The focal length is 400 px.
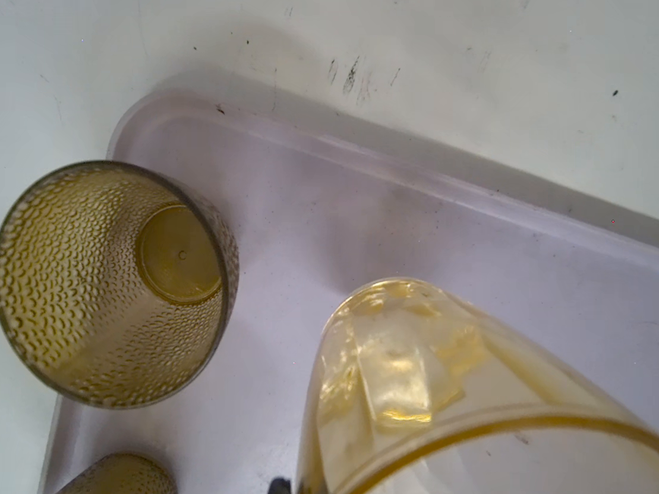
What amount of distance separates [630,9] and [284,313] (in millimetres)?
206

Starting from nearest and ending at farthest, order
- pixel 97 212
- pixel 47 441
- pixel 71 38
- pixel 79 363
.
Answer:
pixel 79 363 → pixel 97 212 → pixel 71 38 → pixel 47 441

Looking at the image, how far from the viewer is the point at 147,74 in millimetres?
186

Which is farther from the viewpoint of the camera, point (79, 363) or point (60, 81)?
point (60, 81)

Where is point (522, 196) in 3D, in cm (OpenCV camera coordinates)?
(9.1, -2.2, 20.2)

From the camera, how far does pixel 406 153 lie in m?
0.196

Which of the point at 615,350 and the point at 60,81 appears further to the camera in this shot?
the point at 615,350

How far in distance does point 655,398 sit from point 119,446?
284 millimetres

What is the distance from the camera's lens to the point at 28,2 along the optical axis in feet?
0.586

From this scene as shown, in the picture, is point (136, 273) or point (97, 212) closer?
point (97, 212)

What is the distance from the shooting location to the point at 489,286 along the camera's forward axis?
20.6 centimetres

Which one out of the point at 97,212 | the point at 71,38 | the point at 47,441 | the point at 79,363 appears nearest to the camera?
the point at 79,363

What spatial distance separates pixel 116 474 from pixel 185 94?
172mm

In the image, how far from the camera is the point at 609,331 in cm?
21.3

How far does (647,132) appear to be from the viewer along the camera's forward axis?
0.204 m

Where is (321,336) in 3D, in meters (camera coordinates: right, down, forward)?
(-0.005, 0.043, 0.205)

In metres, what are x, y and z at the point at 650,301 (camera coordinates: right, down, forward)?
(0.159, 0.026, 0.212)

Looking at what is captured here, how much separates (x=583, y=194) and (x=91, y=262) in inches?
8.93

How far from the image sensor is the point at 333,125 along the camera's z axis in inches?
7.55

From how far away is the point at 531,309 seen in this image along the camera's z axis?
0.685 ft

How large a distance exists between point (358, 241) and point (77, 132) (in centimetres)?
14.4

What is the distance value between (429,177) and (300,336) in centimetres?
9.6

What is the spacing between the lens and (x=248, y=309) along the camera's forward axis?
0.199 metres
